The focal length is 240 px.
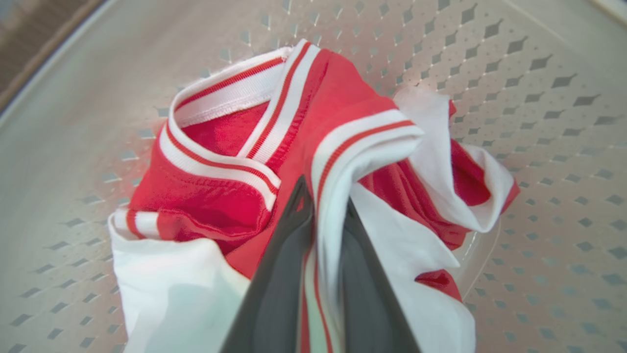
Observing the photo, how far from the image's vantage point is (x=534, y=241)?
15.4 centimetres

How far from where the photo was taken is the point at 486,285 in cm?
17.2

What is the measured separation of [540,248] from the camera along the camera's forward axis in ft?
0.488

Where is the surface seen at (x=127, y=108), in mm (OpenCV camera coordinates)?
(-79, -26, 99)

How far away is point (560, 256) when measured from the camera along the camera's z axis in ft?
0.448

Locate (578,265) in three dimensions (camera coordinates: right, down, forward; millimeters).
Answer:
(150, 55, 126)

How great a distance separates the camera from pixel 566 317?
0.392ft

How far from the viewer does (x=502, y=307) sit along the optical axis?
15.5 centimetres

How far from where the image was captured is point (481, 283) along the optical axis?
0.575 feet

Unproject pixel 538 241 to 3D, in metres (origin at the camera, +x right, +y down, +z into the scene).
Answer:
(0.148, 0.048, 0.151)

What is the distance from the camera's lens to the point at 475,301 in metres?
0.173

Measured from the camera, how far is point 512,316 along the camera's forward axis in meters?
0.147
